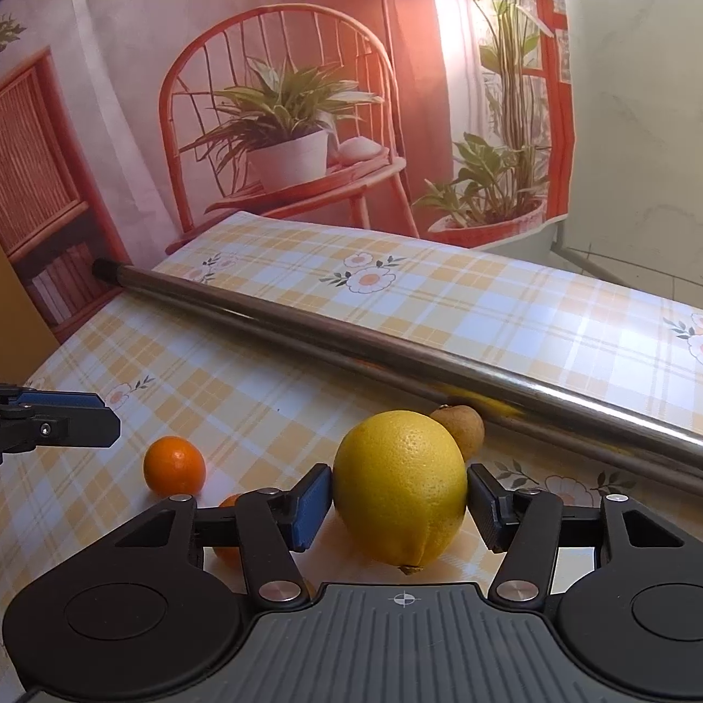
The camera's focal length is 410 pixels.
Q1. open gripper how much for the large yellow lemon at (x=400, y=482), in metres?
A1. 0.045m

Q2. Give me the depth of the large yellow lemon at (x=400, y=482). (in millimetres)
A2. 121mm

